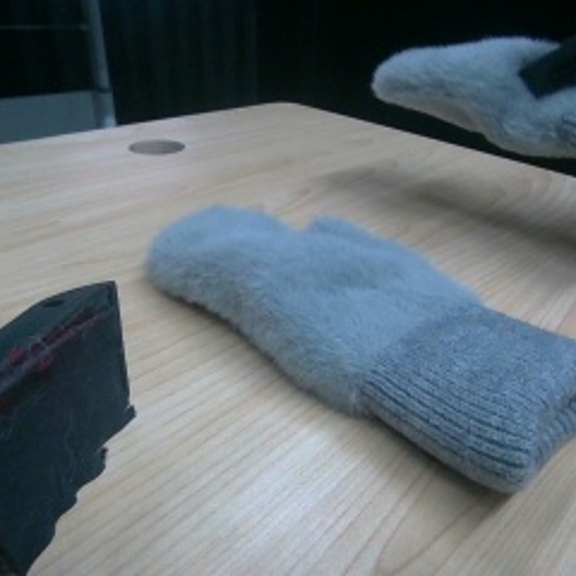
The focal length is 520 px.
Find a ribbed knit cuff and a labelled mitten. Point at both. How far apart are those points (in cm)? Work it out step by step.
Ribbed knit cuff: pixel (488, 390), depth ≈ 16.6 cm
Labelled mitten: pixel (378, 334), depth ≈ 20.3 cm
Difference across the image ≈ 3.5 cm
Depth difference = 20.3 − 16.6 = 3.7 cm
Distance = √(difference across the image² + depth difference²) = √(3.5² + 3.7²) = 5.1 cm
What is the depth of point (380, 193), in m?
0.413
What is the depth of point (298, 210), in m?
0.370
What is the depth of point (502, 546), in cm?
15.4
